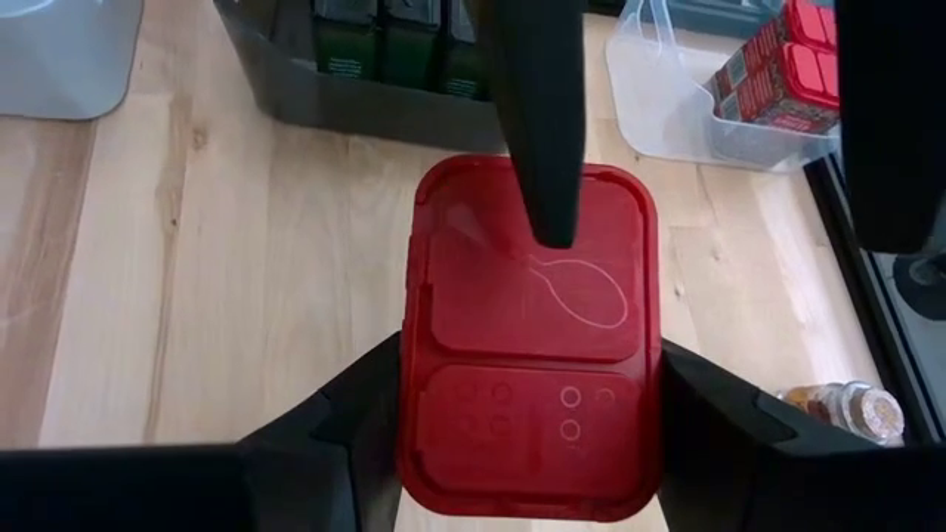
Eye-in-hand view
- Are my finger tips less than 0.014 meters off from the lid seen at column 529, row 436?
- No
